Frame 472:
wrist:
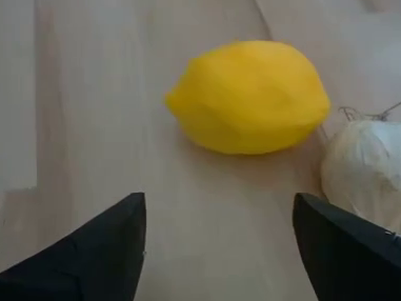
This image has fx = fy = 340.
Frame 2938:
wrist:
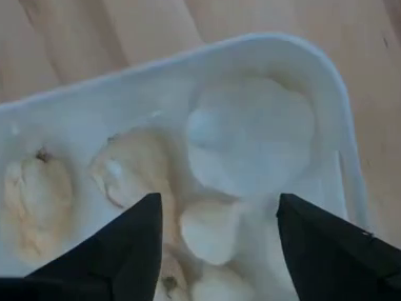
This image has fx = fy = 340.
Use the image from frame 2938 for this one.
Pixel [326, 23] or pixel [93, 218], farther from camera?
Pixel [93, 218]
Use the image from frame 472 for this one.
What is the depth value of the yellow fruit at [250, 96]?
5.3 in
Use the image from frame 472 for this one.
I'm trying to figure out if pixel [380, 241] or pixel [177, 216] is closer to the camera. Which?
Pixel [380, 241]
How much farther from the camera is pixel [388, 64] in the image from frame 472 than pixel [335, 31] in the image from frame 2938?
1.6 in
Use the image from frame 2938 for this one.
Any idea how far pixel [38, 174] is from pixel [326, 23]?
6.6 in
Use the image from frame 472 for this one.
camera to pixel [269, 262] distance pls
5.7 in
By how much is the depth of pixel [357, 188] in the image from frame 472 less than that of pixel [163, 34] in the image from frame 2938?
2.0 in
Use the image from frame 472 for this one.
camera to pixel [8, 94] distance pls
6.9 in
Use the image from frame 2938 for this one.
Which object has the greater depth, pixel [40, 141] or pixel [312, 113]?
Pixel [40, 141]
